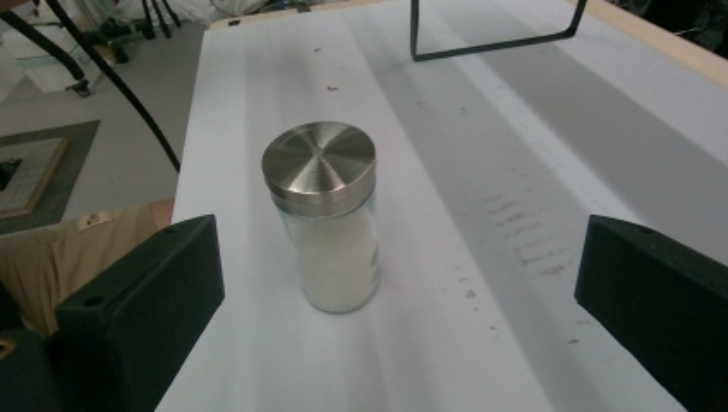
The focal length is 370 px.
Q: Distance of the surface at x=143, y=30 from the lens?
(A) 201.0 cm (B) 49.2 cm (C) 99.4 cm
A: (A)
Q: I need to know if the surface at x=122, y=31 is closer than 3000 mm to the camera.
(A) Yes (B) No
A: (A)
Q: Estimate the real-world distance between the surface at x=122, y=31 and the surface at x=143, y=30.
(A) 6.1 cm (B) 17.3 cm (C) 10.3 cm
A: (C)
